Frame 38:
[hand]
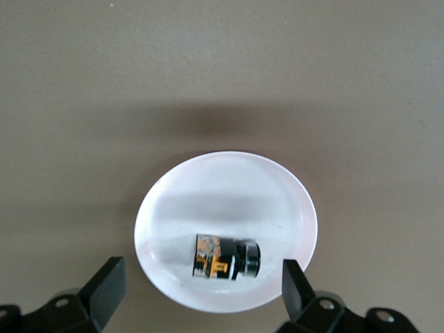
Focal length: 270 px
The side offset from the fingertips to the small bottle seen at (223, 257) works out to 0.5 inches right.
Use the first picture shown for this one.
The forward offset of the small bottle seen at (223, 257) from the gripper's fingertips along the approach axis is 3.6 inches.
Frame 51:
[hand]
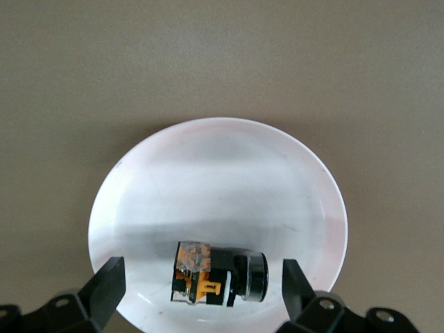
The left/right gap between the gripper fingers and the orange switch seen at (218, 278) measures 0.3 inches right.
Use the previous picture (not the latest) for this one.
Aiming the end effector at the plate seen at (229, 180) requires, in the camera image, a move up.
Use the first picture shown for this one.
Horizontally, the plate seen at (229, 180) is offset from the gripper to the right.
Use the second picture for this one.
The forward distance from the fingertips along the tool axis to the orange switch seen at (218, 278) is 0.7 inches.
